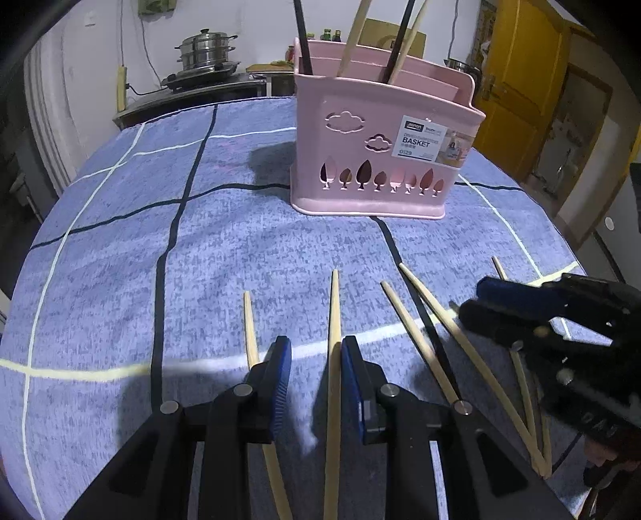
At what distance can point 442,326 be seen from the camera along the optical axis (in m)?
0.14

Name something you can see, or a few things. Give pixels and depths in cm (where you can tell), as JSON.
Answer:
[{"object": "blue checked cloth", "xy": [220, 260], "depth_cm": 15.4}, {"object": "pink utensil basket", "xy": [361, 160], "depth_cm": 16.2}, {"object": "steel steamer pot", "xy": [206, 50]}, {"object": "yellow door", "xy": [521, 80]}]

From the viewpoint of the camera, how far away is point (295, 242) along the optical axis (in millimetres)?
169

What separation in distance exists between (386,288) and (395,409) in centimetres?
9.3

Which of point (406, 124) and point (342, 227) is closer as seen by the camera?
point (406, 124)

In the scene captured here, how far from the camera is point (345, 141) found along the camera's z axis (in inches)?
5.83

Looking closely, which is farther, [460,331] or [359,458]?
[460,331]

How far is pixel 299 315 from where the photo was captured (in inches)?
5.43

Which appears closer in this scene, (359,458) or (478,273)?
(359,458)

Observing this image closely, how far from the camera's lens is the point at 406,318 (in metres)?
0.14

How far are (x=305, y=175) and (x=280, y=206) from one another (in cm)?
3.4

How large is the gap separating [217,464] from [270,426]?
0.02 meters

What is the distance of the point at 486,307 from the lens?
10.2 centimetres

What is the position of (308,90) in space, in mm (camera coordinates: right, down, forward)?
(-6, -115, 117)

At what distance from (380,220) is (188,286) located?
150mm

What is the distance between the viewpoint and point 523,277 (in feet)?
0.56

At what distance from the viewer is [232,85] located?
721 millimetres

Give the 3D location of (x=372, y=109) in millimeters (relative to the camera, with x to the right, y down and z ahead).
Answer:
(35, -109, 128)
